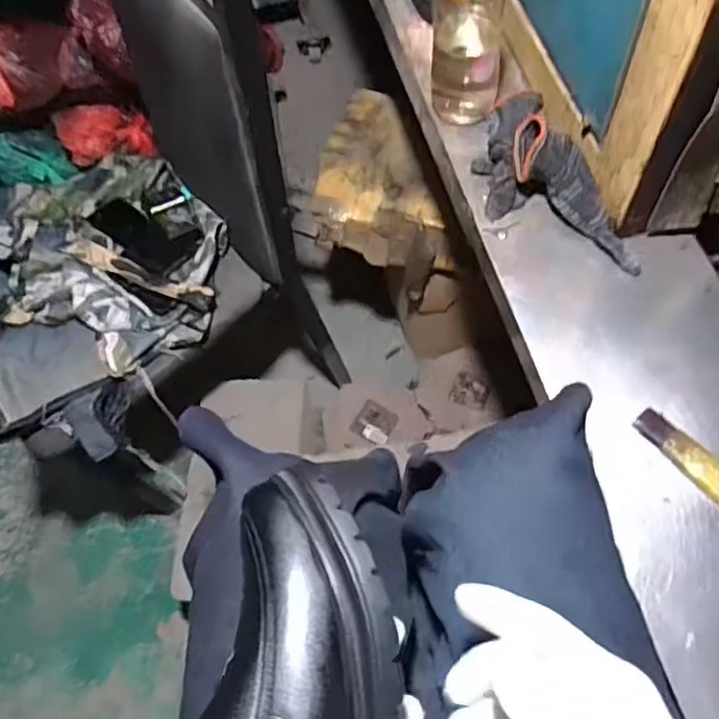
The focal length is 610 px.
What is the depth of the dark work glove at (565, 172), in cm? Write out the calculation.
Endpoints: (535, 92), (626, 273)
True size ≈ 21.0 cm
Size in the image = √((626 − 535)² + (273 − 92)²) = 203 px
Depth = focal length × true size ÷ size in the image = 610 × 21.0 ÷ 203 = 63.1 cm
